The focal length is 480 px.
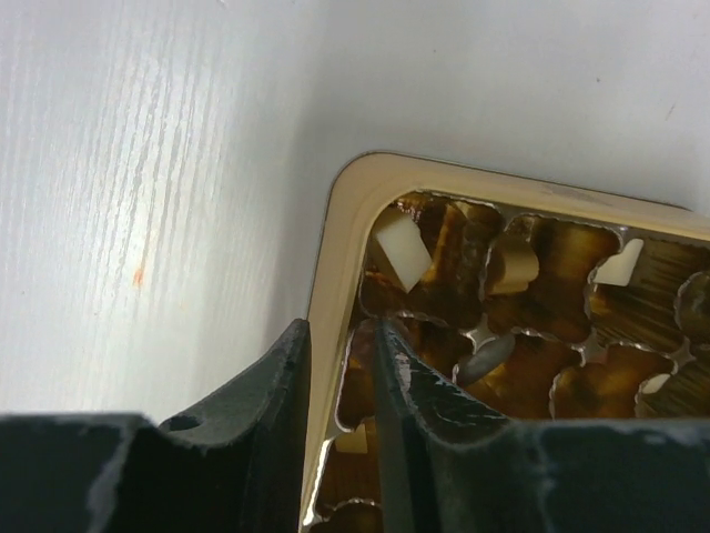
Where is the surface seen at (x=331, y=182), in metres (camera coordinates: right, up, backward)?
(-0.009, 0.032, -0.186)

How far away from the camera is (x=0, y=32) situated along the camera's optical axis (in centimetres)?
14.9

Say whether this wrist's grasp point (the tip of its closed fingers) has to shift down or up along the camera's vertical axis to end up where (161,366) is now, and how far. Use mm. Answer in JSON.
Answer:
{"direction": "down", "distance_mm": 23}

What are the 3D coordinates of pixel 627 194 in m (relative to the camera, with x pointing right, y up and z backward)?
(0.121, 0.032, -0.213)

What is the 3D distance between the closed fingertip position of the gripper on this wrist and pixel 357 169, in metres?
0.06

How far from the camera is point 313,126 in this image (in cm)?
17.7

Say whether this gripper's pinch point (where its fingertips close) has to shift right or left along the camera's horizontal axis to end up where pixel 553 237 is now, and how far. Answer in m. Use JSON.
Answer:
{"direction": "right", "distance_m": 0.078}

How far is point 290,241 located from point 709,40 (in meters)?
0.19

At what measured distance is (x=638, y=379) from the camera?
0.661ft

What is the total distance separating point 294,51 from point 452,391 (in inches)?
5.17

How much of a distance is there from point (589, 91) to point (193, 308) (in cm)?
18.2

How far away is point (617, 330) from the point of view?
19.2 centimetres

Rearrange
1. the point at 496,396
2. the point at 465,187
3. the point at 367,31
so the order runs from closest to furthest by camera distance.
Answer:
the point at 465,187, the point at 367,31, the point at 496,396

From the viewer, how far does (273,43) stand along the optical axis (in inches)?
6.49

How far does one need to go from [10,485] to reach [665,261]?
0.21m

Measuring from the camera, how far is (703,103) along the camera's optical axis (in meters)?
0.20

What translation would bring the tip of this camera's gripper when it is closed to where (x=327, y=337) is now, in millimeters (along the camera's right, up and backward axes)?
(-4, -4, -5)

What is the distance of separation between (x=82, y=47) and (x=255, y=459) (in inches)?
6.13

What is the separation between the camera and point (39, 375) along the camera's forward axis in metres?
0.19

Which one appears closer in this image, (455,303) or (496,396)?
(455,303)

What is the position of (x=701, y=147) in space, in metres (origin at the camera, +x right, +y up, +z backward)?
(0.152, 0.052, -0.211)

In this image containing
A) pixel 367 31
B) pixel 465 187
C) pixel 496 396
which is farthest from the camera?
pixel 496 396

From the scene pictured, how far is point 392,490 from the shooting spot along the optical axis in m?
0.09

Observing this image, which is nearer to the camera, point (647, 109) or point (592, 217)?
point (592, 217)

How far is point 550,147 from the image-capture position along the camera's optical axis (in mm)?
198

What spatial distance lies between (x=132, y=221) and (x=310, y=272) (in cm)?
7.1
